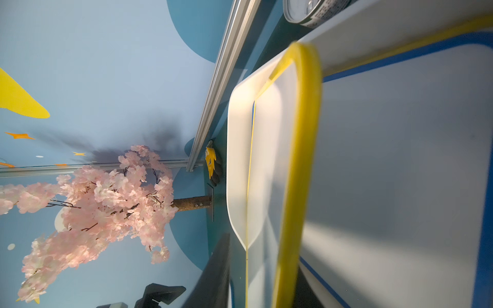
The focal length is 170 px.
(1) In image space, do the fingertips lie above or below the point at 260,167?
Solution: Below.
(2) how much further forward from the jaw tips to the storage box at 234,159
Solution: About 23.9 centimetres.
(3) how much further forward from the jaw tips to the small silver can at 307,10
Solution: About 12.8 centimetres.
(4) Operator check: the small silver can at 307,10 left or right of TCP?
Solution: Right.
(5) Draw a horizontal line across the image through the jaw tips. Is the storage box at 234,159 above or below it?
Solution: Above.
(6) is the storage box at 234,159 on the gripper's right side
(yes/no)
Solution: No.
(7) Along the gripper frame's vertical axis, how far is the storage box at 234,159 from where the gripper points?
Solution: Down 9.0 centimetres.
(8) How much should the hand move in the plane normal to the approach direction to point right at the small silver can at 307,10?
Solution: Right 5.3 centimetres / up 12.0 centimetres.
